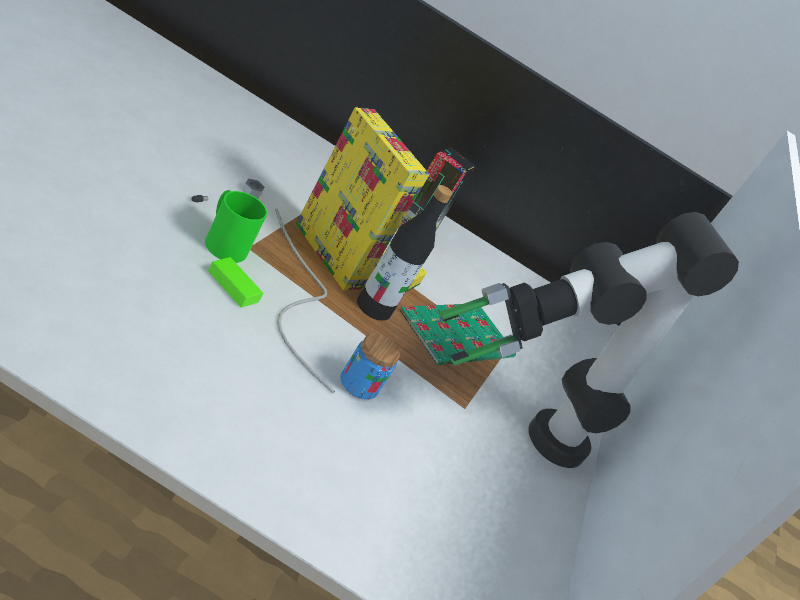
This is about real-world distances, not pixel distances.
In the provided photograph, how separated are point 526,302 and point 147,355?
613 mm

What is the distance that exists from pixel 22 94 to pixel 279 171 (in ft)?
1.791

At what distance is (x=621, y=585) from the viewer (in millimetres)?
1363

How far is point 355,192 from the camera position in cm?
184.6

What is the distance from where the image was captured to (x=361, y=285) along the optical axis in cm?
191.7

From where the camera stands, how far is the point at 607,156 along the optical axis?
7.185ft

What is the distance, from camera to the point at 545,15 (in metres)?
4.113

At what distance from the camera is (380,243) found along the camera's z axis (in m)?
1.844

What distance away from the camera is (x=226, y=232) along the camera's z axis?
5.753 ft

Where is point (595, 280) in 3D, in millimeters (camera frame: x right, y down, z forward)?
(320, -32, 1558)

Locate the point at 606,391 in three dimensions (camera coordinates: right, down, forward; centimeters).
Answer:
(37.1, 16.4, 171.2)

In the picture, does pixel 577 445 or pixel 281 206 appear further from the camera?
pixel 281 206

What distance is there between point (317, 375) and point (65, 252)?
1.554ft

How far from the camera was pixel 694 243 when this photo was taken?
1.519 metres

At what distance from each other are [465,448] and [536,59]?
2.896 meters

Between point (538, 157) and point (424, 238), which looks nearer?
point (424, 238)

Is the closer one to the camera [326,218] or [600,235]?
[326,218]

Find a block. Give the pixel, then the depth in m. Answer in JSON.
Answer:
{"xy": [235, 282], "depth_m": 1.713}
